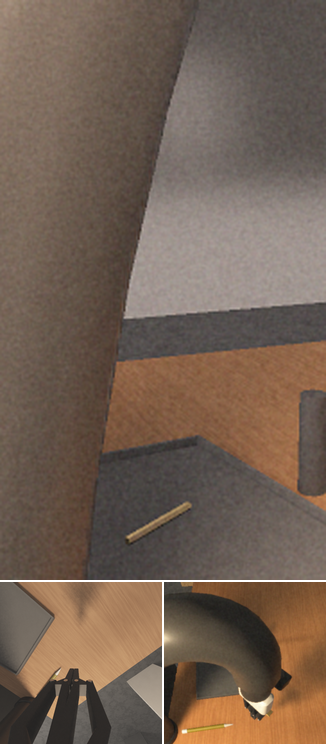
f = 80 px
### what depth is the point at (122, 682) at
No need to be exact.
Around 1297 mm

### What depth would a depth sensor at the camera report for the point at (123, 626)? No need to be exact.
Around 205 mm

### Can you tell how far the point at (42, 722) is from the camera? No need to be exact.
Around 61 mm

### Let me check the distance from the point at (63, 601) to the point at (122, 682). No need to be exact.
Around 1416 mm

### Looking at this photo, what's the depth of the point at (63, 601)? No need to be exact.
Around 188 mm

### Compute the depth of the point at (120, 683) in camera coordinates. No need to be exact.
Around 1306 mm

